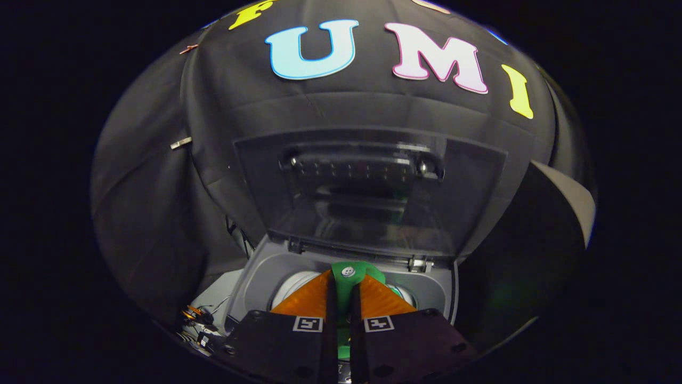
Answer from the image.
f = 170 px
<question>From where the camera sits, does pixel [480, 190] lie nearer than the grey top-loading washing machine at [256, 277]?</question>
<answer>Yes.</answer>
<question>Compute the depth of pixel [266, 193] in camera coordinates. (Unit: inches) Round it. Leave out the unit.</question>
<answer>10</answer>
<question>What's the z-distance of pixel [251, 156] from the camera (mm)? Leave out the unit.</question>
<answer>212</answer>
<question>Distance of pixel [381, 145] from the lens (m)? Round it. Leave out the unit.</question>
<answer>0.17</answer>
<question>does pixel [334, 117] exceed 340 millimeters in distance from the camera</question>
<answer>Yes.</answer>
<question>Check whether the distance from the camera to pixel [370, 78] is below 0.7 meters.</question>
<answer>Yes.</answer>
